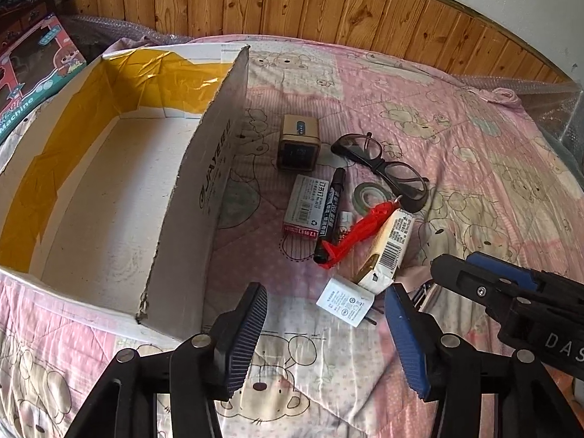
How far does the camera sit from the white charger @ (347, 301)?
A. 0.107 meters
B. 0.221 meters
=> B
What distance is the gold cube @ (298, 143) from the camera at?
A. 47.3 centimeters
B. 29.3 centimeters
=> B
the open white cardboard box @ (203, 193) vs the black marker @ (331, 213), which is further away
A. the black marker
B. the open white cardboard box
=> A
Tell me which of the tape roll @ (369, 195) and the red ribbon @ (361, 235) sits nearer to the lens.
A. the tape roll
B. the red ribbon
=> B
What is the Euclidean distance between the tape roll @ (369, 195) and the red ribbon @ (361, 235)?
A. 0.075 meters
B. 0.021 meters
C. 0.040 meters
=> A
